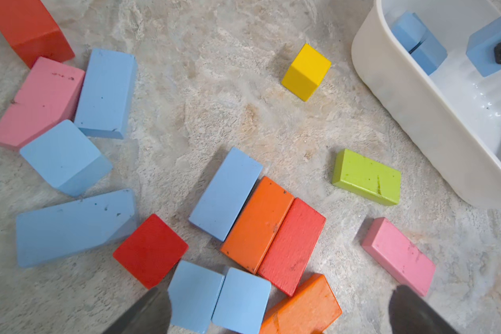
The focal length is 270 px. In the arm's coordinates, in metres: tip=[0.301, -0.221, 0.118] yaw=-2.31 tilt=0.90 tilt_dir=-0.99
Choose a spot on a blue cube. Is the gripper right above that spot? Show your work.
Blue cube: pixel (482, 42)
Where the gripper would land: (245, 280)
Error right in the image ~ 0.196 m
Error up in the image ~ 0.179 m
Image right, in the arm's axes = (cos(yaw), sin(yaw)) = (cos(-2.31), sin(-2.31)) = (-0.674, -0.739)
Image up, in the arm's axes = (-sin(yaw), cos(yaw)) = (0.739, -0.674)
Move = error right * image right + error up * image up = 0.196 * (-0.674, -0.739) + 0.179 * (0.739, -0.674) = (0.000, -0.265) m
Goal = tip + move = (0.301, -0.221) + (0.000, -0.265) = (0.301, -0.486) m
Length of the move = sqrt(0.000**2 + (-0.265)**2) = 0.265 m
Lined up (within 0.02 m)? 0.265 >= 0.02, so no
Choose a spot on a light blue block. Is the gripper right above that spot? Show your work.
Light blue block: pixel (57, 231)
Where the gripper would land: (245, 280)
Error right in the image ~ -0.106 m
Error up in the image ~ 0.025 m
Image right, in the arm's axes = (cos(yaw), sin(yaw)) = (cos(-2.31), sin(-2.31)) = (-0.674, -0.739)
Image up, in the arm's axes = (-sin(yaw), cos(yaw)) = (0.739, -0.674)
Move = error right * image right + error up * image up = -0.106 * (-0.674, -0.739) + 0.025 * (0.739, -0.674) = (0.090, 0.061) m
Goal = tip + move = (0.301, -0.221) + (0.090, 0.061) = (0.391, -0.160) m
Length of the move = sqrt(0.090**2 + 0.061**2) = 0.109 m
Lined up (within 0.02 m)? 0.109 >= 0.02, so no
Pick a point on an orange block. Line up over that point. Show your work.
Orange block: pixel (257, 226)
Where the gripper would land: (245, 280)
Error right in the image ~ 0.010 m
Error up in the image ~ 0.031 m
Image right, in the arm's axes = (cos(yaw), sin(yaw)) = (cos(-2.31), sin(-2.31)) = (-0.674, -0.739)
Image up, in the arm's axes = (-sin(yaw), cos(yaw)) = (0.739, -0.674)
Move = error right * image right + error up * image up = 0.010 * (-0.674, -0.739) + 0.031 * (0.739, -0.674) = (0.016, -0.028) m
Goal = tip + move = (0.301, -0.221) + (0.016, -0.028) = (0.317, -0.249) m
Length of the move = sqrt(0.016**2 + (-0.028)**2) = 0.032 m
Already lined up (within 0.02 m)? 0.032 >= 0.02, so no
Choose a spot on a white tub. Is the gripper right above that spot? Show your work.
White tub: pixel (498, 128)
Where the gripper would land: (245, 280)
Error right in the image ~ 0.309 m
Error up in the image ~ 0.149 m
Image right, in the arm's axes = (cos(yaw), sin(yaw)) = (cos(-2.31), sin(-2.31)) = (-0.674, -0.739)
Image up, in the arm's axes = (-sin(yaw), cos(yaw)) = (0.739, -0.674)
Move = error right * image right + error up * image up = 0.309 * (-0.674, -0.739) + 0.149 * (0.739, -0.674) = (-0.098, -0.329) m
Goal = tip + move = (0.301, -0.221) + (-0.098, -0.329) = (0.203, -0.550) m
Length of the move = sqrt((-0.098)**2 + (-0.329)**2) = 0.343 m
Lined up (within 0.02 m)? 0.343 >= 0.02, so no
